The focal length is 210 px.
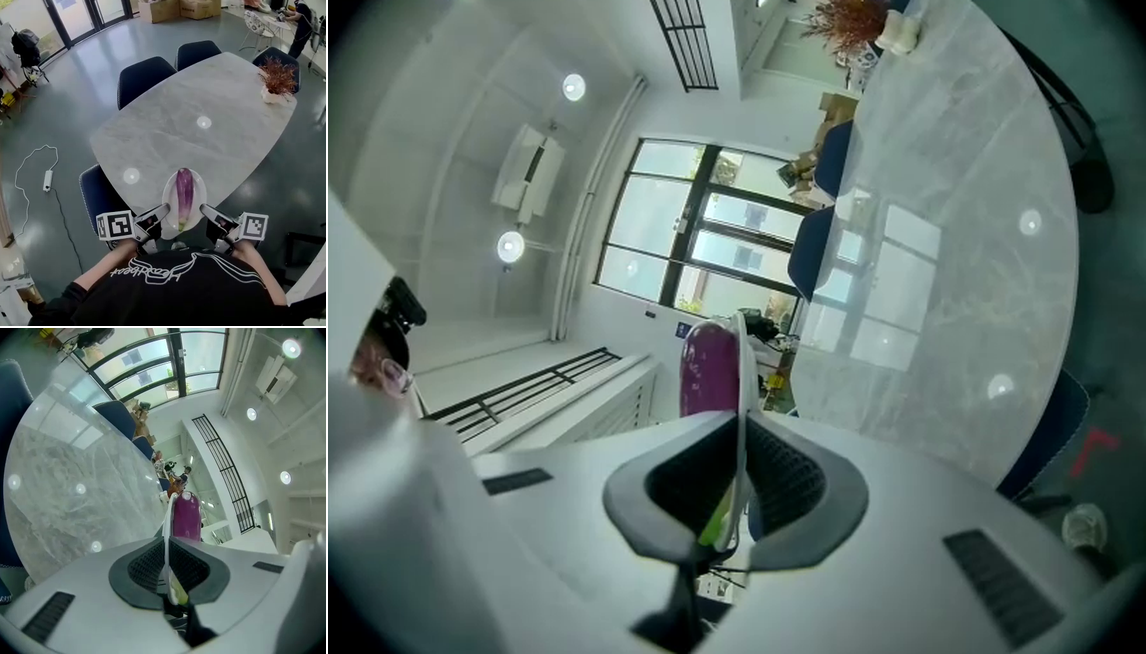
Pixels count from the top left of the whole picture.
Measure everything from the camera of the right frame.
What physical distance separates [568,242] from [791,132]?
4975 mm

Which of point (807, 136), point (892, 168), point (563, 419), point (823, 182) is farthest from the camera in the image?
point (807, 136)

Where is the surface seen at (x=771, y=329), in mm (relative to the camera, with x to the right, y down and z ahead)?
(542, 47, 3326)

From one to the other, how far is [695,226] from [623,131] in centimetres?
301.8

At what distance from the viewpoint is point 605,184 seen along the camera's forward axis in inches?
141.77

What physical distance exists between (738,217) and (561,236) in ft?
12.38

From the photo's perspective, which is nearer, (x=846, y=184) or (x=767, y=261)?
(x=846, y=184)

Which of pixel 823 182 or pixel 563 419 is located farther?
pixel 563 419

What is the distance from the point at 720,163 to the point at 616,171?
229.7 cm

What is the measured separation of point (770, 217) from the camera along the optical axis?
380.2cm

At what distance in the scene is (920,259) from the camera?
21.7cm

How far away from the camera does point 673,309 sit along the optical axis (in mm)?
3992

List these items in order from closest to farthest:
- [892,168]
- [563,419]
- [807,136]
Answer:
[892,168]
[563,419]
[807,136]

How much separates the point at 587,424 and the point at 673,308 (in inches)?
102.09

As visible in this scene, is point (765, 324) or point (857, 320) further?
point (765, 324)

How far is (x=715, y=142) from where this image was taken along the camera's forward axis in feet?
11.43

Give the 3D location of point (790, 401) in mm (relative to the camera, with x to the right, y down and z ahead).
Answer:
(810, 1166, 3183)

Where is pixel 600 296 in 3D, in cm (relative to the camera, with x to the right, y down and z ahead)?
(-293.0, -59.3, 409.5)

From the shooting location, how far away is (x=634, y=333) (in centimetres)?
413.7

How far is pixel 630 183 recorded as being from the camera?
393.7 cm

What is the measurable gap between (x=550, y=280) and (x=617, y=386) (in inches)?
121.02

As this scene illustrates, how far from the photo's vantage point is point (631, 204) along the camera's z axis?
4.01 m

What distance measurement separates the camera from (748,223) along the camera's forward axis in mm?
3876
